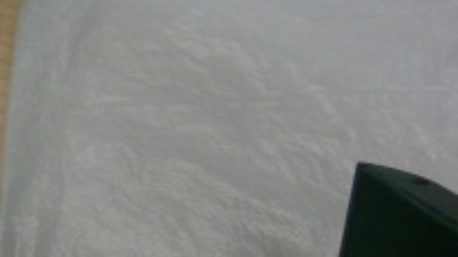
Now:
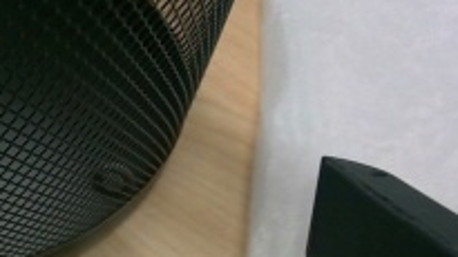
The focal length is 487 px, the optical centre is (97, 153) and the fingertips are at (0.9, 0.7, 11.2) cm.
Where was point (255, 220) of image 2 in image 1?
[26, 0]
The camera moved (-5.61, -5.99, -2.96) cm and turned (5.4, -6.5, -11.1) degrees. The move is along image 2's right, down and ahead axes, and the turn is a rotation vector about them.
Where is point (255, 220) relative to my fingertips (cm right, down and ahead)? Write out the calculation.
Match in image 1: (26, 0)
Lens distortion: small
Corrected for the turn = (26, 0) rotated by (-5.4, 6.5, 11.1) degrees = (108, 45)
Shift in y = 45 - 220 = -175 px
Pixels from centre = 45 - 153 = -108 px
Depth = (focal length * move down - pixels from centre * move ahead) / shift = (487 * (-5.99) - (-108) * (-2.96)) / (-175) = (-2917.13 - 319.68) / (-175) = -3236.81 / (-175) = 18.5 cm
Right of the camera = (x - centre x) * depth / focal length = (255 - 97) * 18.5 / 487 = 6.0 cm
Down from the camera = (y - centre y) * depth / focal length = (220 - 153) * 18.5 / 487 = 2.5 cm
From the fingertips = (right, down, depth) - fingertips = (6.0, 2.5, 18.5) - (0.9, 0.7, 11.2) = (5.1, 1.8, 7.3) cm
If I closed now, would that point be between the fingertips? no
